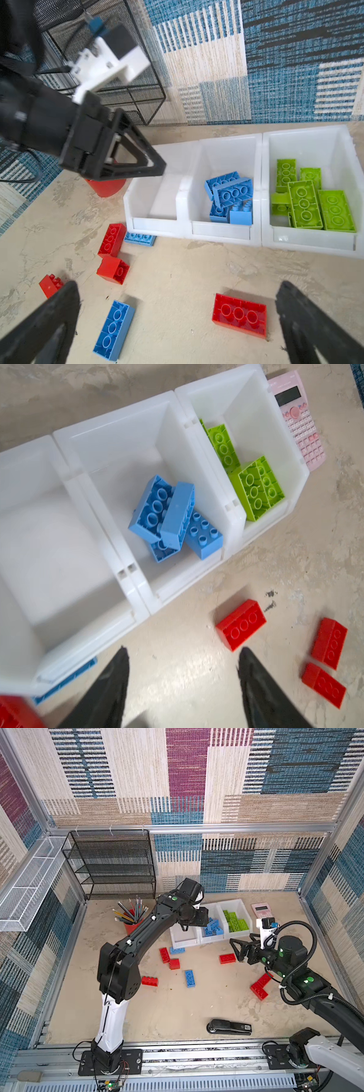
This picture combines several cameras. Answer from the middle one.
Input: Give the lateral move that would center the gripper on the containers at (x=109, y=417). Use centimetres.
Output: left: 6.3
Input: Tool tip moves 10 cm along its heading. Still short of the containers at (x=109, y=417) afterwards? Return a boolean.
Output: True
